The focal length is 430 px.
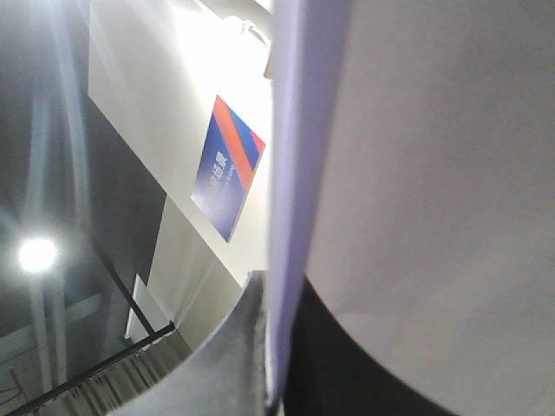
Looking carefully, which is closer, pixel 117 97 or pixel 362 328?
pixel 362 328

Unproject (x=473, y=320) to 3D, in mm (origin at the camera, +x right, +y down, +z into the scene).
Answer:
(125, 80, 271)

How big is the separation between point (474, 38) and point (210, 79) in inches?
59.91

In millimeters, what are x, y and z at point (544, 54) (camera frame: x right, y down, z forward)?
(129, -66, 205)

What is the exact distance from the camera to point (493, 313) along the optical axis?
0.864 feet

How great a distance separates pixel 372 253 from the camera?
0.896 ft

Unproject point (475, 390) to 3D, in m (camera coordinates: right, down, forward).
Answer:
(0.138, 0.135, 0.296)

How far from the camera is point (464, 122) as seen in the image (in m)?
0.227

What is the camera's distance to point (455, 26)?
214mm

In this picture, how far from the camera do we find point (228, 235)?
1.855 m

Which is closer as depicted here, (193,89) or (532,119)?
(532,119)

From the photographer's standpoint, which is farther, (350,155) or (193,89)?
(193,89)

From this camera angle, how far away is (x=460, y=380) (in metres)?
0.297

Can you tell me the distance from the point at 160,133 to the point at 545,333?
1929mm

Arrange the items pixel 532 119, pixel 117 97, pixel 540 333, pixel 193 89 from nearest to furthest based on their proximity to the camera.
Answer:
1. pixel 532 119
2. pixel 540 333
3. pixel 193 89
4. pixel 117 97

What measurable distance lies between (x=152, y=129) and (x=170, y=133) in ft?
0.522

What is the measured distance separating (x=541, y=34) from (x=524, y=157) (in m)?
0.059

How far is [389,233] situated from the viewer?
0.865 ft

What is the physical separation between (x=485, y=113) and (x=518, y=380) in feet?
0.591

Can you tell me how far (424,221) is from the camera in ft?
0.831

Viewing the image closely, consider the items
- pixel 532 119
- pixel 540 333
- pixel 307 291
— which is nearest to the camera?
pixel 307 291

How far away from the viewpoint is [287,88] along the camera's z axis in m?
0.100
